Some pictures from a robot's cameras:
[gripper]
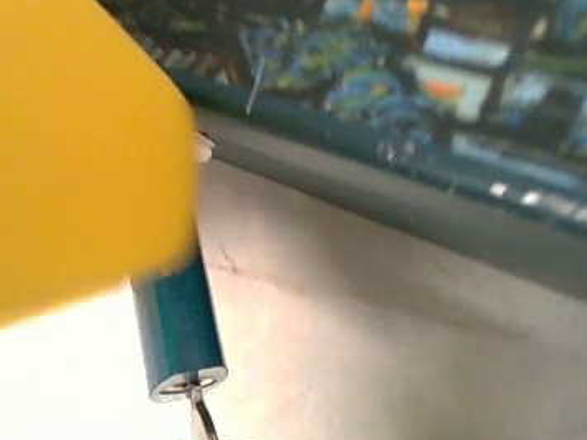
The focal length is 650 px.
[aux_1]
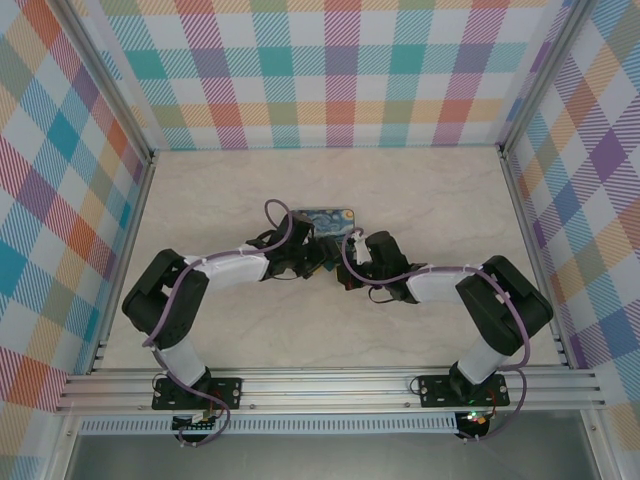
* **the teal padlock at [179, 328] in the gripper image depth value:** 8.9cm
